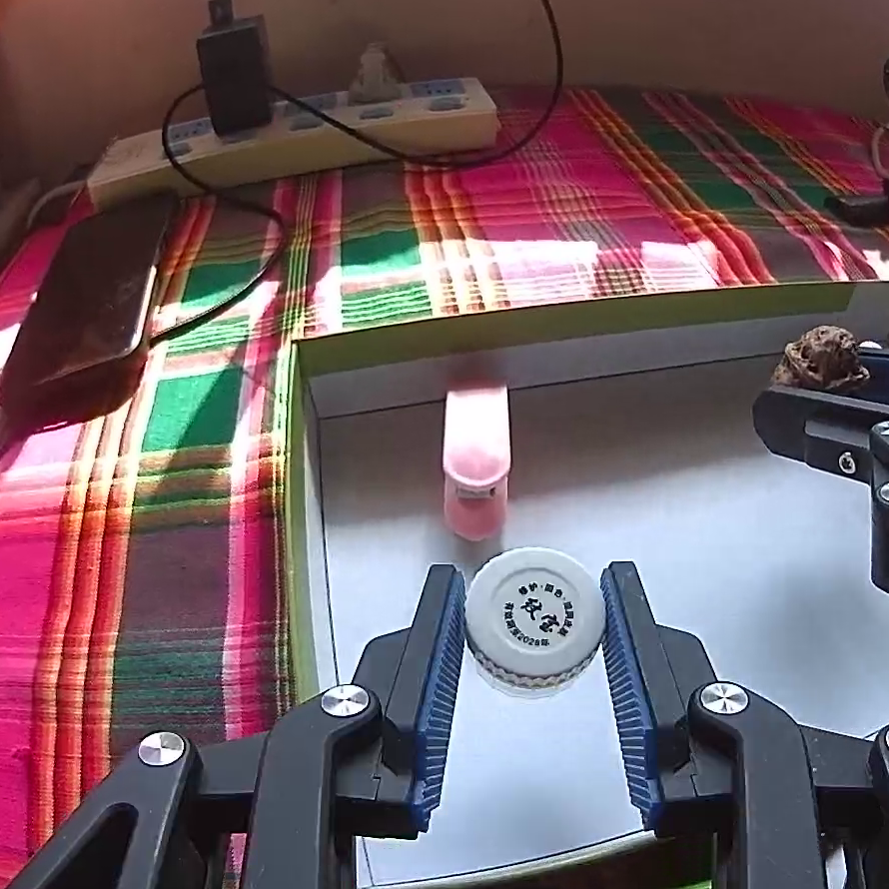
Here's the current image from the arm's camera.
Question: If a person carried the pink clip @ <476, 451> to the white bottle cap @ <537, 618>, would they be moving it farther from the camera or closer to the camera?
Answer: closer

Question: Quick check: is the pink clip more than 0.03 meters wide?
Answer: No

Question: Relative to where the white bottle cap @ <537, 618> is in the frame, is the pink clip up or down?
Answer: up

